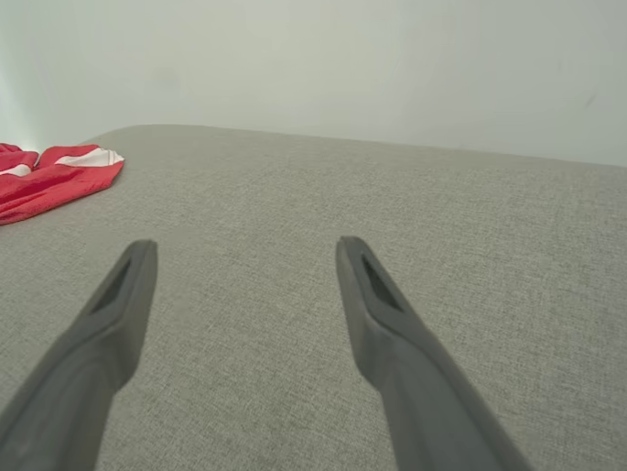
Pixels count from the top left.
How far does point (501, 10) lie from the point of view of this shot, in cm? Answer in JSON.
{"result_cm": 48}
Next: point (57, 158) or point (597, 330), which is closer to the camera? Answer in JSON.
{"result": "point (597, 330)"}
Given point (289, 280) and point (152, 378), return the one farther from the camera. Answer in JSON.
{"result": "point (289, 280)"}
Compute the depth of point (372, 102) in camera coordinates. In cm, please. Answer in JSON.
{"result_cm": 60}
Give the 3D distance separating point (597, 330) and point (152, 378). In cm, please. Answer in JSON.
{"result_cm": 21}
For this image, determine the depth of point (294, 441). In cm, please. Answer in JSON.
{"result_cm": 18}
